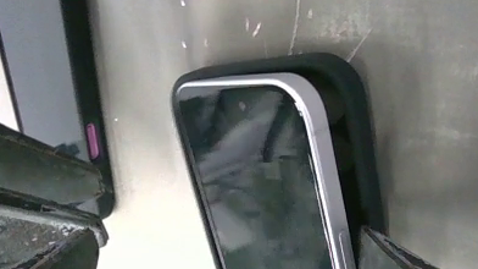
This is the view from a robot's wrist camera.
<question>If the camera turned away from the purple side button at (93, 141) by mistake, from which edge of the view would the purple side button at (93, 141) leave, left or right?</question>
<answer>Left</answer>
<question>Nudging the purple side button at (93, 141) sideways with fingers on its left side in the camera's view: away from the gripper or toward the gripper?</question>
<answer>Toward the gripper</answer>
